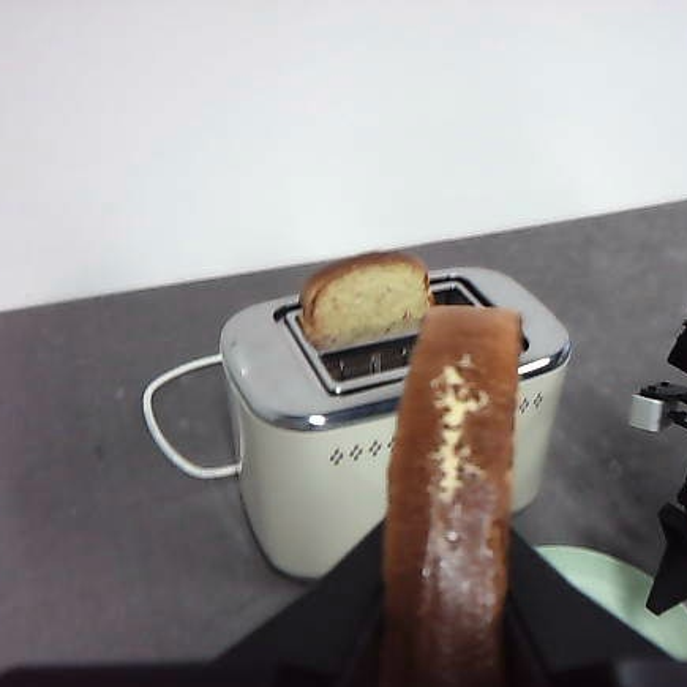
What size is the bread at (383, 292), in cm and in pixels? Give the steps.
True size ≈ 9.8 cm
Edges: (302, 311), (429, 283)
Size in pixels = √((429 − 302)² + (311 − 283)²) = 130 px
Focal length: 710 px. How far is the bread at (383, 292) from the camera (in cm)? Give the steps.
Depth = focal length × true size / size in pixels = 710 × 9.8 / 130 = 53.5 cm
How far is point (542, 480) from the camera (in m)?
0.668
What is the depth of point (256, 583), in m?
0.561
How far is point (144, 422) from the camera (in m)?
0.692
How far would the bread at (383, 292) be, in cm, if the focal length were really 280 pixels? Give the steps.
Depth = focal length × true size / size in pixels = 280 × 9.8 / 130 = 21.1 cm
